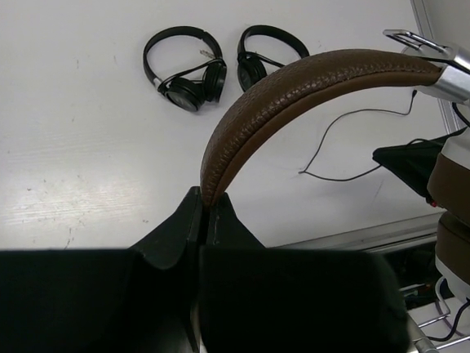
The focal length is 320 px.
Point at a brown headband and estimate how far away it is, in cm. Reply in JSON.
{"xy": [316, 79], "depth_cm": 10.3}
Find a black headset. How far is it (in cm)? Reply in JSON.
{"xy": [250, 69], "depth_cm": 57.8}
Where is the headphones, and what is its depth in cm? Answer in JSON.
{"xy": [185, 93], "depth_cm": 53.7}
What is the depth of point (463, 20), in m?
0.778
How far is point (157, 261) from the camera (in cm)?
6.6
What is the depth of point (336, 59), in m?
0.106
